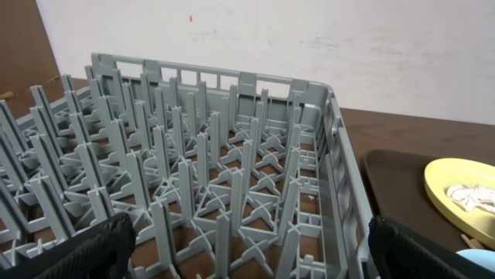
For the round yellow plate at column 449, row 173, what's the left/right correction for the gripper? Measure in mm. -> I'd say 319 millimetres to the right.
Distance the end effector must still advance to draw level with the round yellow plate? Measure in mm. -> Approx. 262 millimetres.
